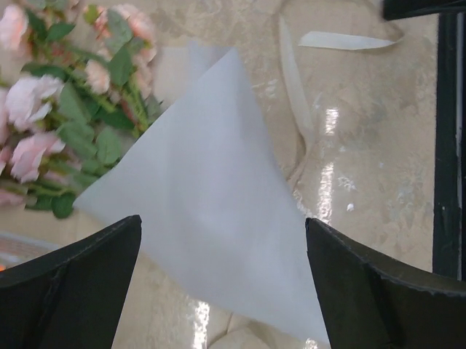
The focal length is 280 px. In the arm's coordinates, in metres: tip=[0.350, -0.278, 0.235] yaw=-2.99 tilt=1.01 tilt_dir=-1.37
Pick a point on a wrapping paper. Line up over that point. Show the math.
Wrapping paper: pixel (246, 256)
Where the gripper would land: (240, 224)
Offset right in the picture: about 0.007 m
Offset up in the picture: about -0.039 m
Picture right, in the arm's axes = (cos(yaw), sin(yaw)) = (cos(-2.99), sin(-2.99)) = (-0.989, -0.151)
Picture up, in the arm's axes = (-sin(yaw), cos(yaw)) = (0.151, -0.989)
Move = offset right * picture right + offset up * picture up = 0.007 * (-0.989, -0.151) + (-0.039) * (0.151, -0.989) = (-0.013, 0.038) m
Target = tip + move = (0.350, -0.278) + (-0.013, 0.038) = (0.337, -0.240) m
Length of the move = sqrt((-0.013)^2 + 0.038^2) = 0.040 m
Lined up to begin with (within 0.02 m)? 0.040 >= 0.02, so no
